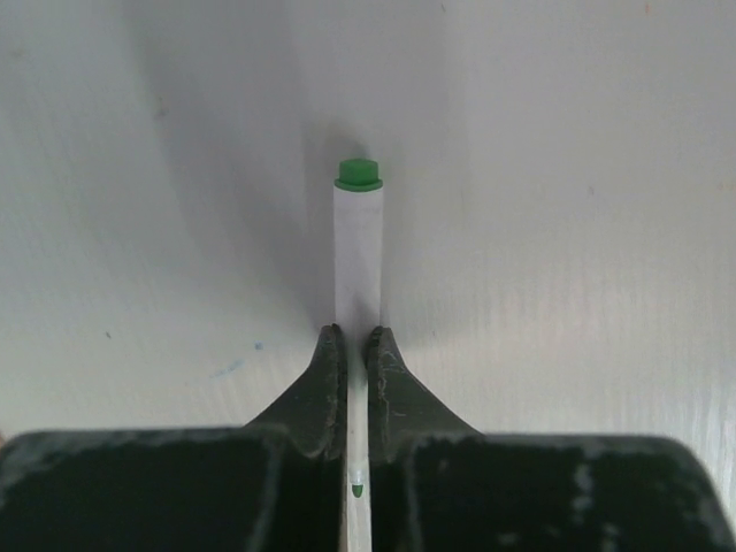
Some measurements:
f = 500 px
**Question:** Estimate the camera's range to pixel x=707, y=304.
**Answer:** It's roughly 14.7 centimetres from the lens.

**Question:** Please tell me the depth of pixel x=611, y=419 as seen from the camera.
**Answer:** That's 16.2 centimetres.

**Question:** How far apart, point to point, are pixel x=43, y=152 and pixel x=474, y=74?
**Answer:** Looks like 11.7 centimetres.

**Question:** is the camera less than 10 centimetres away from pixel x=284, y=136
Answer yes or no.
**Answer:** No.

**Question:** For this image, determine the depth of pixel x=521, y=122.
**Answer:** About 12.9 centimetres from the camera.

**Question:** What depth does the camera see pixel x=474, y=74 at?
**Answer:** The depth is 12.5 centimetres.

